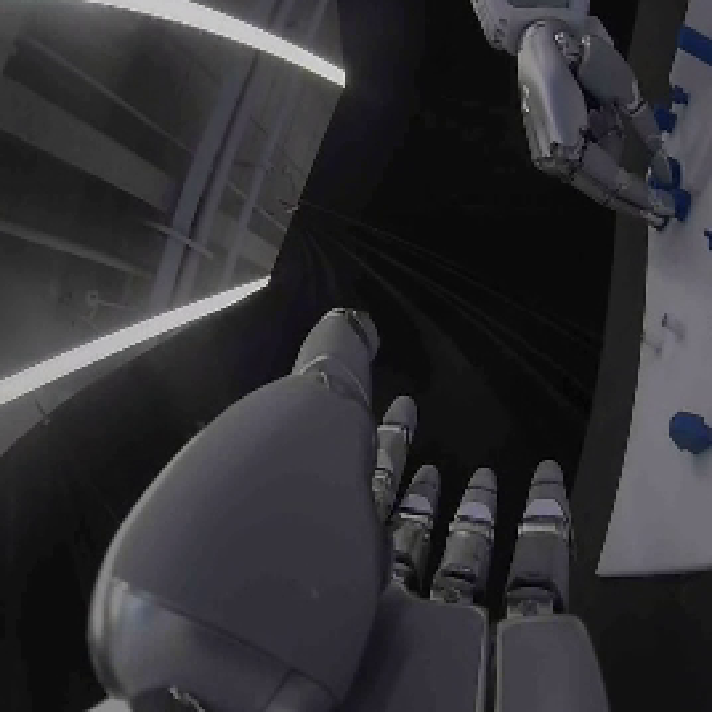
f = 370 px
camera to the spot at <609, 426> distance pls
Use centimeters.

31.9 cm

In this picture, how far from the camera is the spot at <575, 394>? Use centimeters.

90.7 cm

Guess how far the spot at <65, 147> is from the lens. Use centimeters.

137.9 cm

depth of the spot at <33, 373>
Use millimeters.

1063 mm

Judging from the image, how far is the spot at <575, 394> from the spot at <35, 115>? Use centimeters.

240.1 cm

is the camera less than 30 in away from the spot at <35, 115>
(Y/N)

N

